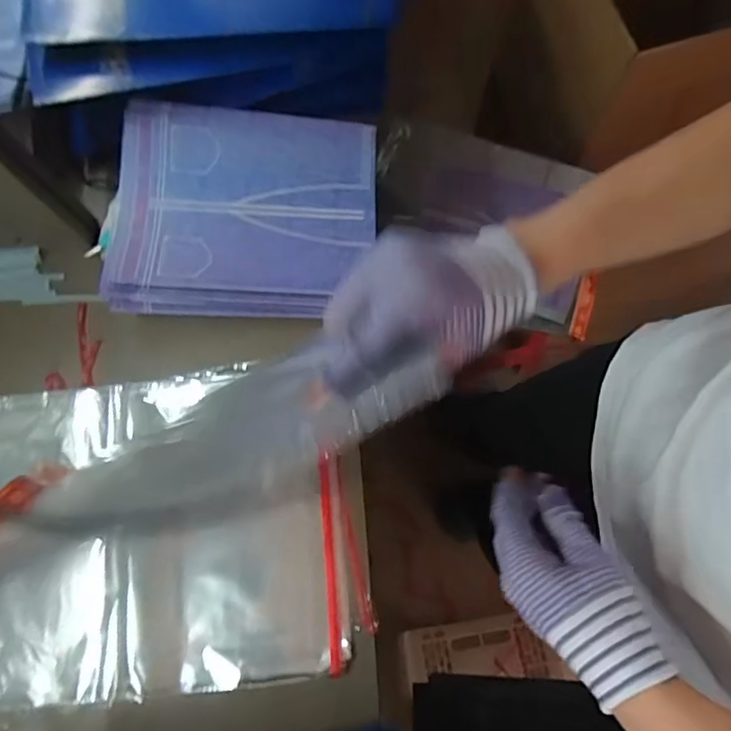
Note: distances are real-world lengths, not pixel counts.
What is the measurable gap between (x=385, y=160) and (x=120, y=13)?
1.743 ft

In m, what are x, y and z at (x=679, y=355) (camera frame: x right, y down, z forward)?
(0.244, -0.008, 0.406)

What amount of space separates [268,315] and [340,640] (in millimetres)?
343

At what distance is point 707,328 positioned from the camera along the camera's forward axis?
0.401 metres

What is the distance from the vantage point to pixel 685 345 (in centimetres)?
40.7

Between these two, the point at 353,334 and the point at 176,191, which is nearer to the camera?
the point at 353,334

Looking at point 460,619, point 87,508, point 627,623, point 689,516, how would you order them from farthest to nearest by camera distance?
point 460,619 > point 87,508 > point 689,516 > point 627,623

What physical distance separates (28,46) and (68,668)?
0.654 metres

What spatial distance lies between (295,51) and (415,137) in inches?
16.15

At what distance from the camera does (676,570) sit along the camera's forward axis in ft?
1.135

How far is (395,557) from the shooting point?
1205mm

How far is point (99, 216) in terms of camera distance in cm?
66.7

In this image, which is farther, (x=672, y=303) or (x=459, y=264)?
(x=672, y=303)

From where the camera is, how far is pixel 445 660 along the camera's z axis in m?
1.196

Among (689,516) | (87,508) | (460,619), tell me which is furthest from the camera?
(460,619)

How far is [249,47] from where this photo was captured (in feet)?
1.876

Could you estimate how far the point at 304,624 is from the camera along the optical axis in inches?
20.70

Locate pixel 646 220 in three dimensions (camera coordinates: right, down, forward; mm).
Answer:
(181, -94, 337)

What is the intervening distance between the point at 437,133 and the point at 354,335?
79.9 centimetres

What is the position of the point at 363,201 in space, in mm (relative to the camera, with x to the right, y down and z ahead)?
(-3, -194, 620)

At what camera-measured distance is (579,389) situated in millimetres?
1086

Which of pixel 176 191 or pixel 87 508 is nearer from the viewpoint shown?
pixel 87 508
